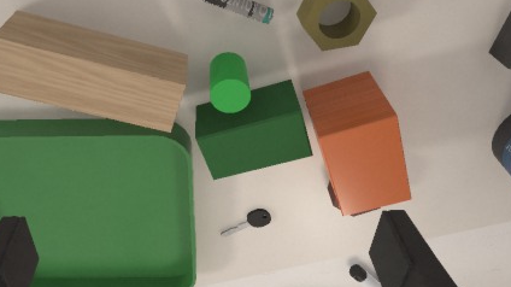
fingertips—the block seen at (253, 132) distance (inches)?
Roughly 6.1 in

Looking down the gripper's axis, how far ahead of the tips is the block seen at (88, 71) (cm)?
Roughly 13.9 cm

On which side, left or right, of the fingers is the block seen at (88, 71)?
Left

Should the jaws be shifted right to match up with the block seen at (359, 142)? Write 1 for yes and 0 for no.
1

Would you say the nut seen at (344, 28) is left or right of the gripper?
Right

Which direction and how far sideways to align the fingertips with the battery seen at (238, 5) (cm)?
Right: 2.5 cm

